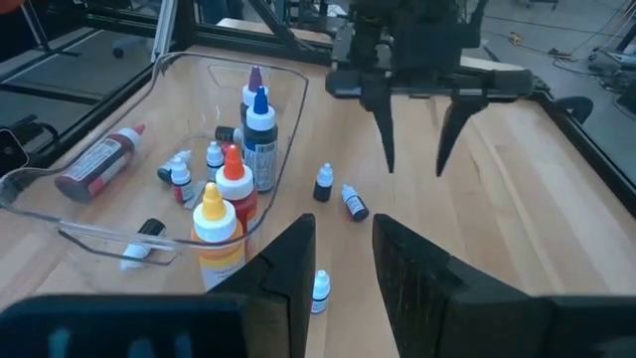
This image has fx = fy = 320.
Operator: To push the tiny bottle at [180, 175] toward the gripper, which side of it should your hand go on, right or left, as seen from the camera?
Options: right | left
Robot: left
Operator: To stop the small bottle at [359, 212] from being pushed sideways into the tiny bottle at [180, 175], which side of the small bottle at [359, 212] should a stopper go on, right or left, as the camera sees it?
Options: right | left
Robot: left
